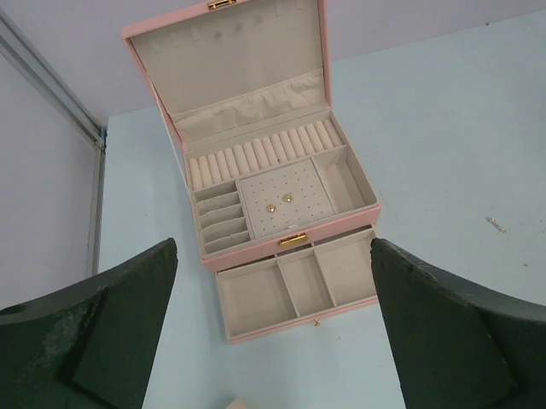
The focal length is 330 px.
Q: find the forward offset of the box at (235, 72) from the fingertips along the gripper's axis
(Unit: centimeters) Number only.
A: 32.6
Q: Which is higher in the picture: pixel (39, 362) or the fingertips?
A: the fingertips
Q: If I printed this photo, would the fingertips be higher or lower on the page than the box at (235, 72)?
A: lower
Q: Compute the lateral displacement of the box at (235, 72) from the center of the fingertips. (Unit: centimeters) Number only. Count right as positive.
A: -4.9
